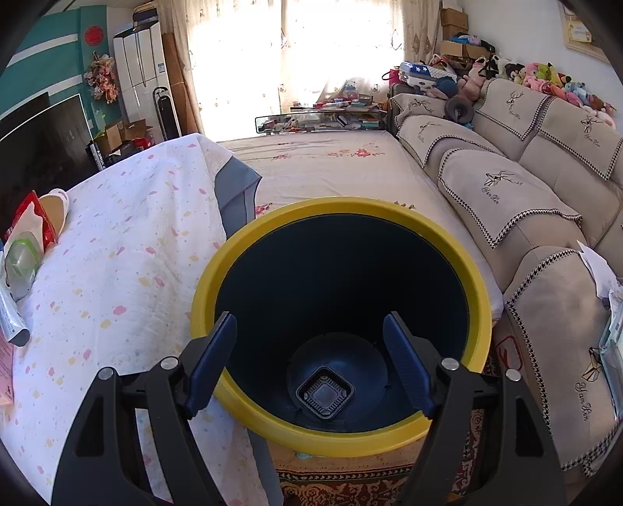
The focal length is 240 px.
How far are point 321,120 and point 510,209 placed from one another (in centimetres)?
193.1

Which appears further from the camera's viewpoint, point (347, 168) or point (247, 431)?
point (347, 168)

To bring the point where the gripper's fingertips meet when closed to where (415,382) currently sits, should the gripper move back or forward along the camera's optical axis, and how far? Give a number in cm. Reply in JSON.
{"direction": "back", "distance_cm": 5.9}

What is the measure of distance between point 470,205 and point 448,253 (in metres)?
0.83

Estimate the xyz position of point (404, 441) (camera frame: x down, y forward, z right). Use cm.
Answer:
(9.9, 9.0, 5.0)

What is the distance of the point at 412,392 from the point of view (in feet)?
0.23

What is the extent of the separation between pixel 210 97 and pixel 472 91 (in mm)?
2590

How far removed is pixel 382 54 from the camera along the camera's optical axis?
1740 millimetres

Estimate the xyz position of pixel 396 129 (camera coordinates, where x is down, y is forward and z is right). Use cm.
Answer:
(-106.3, 174.6, 74.4)

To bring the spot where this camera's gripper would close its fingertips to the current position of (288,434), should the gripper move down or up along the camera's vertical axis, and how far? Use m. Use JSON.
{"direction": "down", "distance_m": 0.060}

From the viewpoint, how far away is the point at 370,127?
1977mm

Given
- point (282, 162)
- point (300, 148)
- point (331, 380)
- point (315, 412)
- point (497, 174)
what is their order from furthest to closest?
point (300, 148), point (282, 162), point (497, 174), point (331, 380), point (315, 412)

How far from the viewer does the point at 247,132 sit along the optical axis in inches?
94.01

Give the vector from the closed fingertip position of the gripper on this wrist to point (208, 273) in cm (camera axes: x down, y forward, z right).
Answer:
(-2.1, 5.9, -8.5)

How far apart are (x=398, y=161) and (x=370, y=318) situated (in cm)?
141.5

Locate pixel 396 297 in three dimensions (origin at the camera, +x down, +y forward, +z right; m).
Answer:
(0.051, 0.264, 0.102)

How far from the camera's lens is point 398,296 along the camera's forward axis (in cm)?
26.1

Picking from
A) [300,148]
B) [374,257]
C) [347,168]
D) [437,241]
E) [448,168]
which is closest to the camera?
[437,241]

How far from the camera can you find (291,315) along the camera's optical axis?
313mm

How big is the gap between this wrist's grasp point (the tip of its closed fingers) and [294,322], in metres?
0.21

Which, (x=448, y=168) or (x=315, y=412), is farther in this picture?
(x=448, y=168)

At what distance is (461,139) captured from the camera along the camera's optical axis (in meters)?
1.03

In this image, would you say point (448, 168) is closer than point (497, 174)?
No

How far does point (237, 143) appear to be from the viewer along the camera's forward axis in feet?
6.66

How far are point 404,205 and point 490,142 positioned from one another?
95.7 cm

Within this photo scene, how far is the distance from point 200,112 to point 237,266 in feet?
9.20

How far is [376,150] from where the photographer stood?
159.3 centimetres
